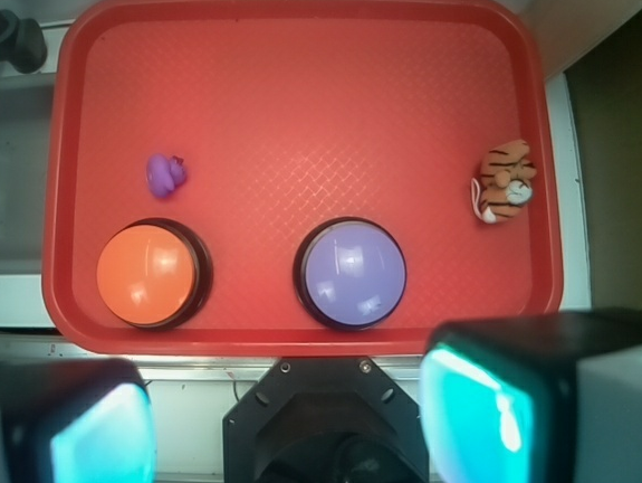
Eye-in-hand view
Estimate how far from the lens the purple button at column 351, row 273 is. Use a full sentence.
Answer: Along the camera's viewing axis, the purple button at column 351, row 273 is 10.1 inches out.
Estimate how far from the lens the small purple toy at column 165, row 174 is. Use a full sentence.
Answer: Along the camera's viewing axis, the small purple toy at column 165, row 174 is 10.3 inches out.
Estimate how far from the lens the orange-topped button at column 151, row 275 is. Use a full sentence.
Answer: Along the camera's viewing axis, the orange-topped button at column 151, row 275 is 9.7 inches out.
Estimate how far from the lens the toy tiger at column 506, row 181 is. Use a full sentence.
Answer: Along the camera's viewing axis, the toy tiger at column 506, row 181 is 10.8 inches out.
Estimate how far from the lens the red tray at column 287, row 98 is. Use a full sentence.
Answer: Along the camera's viewing axis, the red tray at column 287, row 98 is 11.8 inches out.
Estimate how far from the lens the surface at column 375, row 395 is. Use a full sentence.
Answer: Along the camera's viewing axis, the surface at column 375, row 395 is 10.8 inches out.
